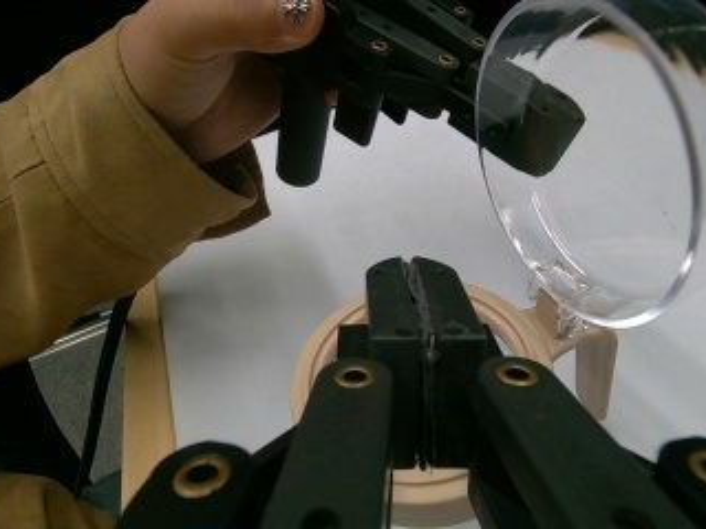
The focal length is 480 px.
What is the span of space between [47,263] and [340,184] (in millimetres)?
227

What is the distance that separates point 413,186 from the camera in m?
0.37

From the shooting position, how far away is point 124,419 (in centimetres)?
26.7

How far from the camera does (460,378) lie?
2.95 inches

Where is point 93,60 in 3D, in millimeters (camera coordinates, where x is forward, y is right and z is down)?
(197, -105, -83)

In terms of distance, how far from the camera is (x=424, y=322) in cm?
8.3

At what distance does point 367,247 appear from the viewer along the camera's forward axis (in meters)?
0.33

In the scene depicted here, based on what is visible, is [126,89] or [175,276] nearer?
[126,89]

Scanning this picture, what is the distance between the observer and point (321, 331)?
0.16 meters

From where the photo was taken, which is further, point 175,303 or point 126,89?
point 175,303

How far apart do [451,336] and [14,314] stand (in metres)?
0.24

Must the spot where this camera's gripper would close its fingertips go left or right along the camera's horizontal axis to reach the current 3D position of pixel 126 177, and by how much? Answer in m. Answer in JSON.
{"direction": "left", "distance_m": 0.107}

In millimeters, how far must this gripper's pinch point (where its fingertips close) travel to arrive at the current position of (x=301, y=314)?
193

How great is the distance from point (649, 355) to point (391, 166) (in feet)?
0.79

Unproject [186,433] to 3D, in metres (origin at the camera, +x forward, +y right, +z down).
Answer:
(0.252, -0.086, 0.088)

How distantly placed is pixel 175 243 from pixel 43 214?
55 mm

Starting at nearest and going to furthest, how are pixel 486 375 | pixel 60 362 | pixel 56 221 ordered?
1. pixel 486 375
2. pixel 56 221
3. pixel 60 362

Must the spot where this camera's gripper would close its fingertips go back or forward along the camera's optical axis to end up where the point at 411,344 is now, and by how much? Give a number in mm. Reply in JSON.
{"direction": "back", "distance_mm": 35}

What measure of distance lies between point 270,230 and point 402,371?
0.992ft

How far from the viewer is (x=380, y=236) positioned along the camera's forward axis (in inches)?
13.28

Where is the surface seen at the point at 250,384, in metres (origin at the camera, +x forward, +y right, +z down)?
(0.266, -0.056, 0.066)

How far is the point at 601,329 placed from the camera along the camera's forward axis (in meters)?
0.15

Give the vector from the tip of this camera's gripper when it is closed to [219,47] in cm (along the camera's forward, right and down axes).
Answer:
(5.3, -5.8, -8.1)

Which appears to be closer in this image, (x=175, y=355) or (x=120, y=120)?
(x=120, y=120)

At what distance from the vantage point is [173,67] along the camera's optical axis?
0.589 ft

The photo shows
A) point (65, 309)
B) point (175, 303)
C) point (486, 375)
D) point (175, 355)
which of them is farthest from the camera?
point (175, 303)
